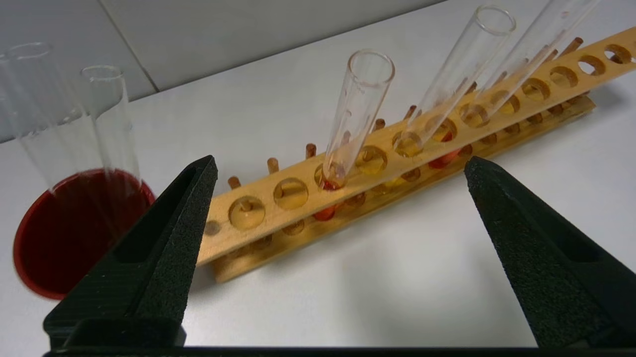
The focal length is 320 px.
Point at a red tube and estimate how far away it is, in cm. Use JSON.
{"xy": [355, 117], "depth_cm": 14.1}
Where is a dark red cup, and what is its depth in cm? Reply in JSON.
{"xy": [65, 233], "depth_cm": 21.5}
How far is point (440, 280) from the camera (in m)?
0.269
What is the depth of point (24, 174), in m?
0.309
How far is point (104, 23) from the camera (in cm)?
26.7
